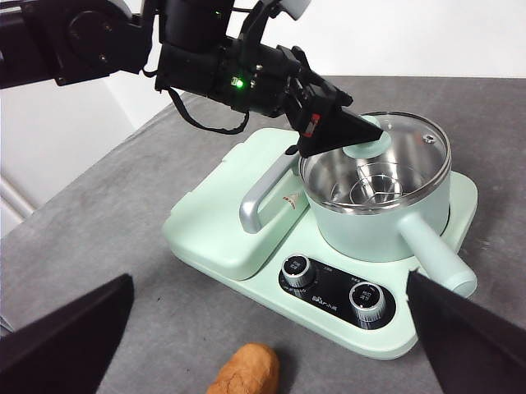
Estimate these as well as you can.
From the end effector fingertips to the steamer at 382,217 it is 25.4 centimeters.
In the gripper's forward direction, the gap from the tips to the potato at 247,372 measures 18.0 centimeters.
To line the gripper up with the potato at 247,372, it should move 2.3 centimeters to the left and 22.9 centimeters down.
The Euclidean distance from the gripper fingertips to the lid at 386,157 is 31.2 centimeters.
